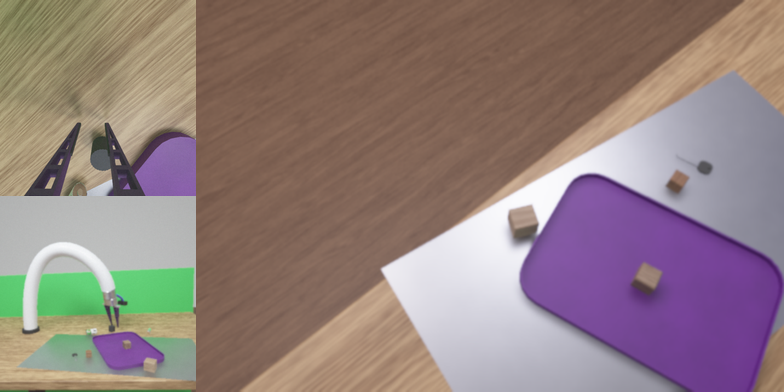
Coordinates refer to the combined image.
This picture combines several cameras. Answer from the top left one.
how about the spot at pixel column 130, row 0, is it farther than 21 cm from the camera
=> No
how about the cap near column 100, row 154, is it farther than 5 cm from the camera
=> Yes
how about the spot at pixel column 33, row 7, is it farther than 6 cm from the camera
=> Yes
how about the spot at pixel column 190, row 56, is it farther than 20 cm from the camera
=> No
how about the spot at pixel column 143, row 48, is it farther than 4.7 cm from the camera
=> Yes
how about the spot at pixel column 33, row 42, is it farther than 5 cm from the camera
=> Yes
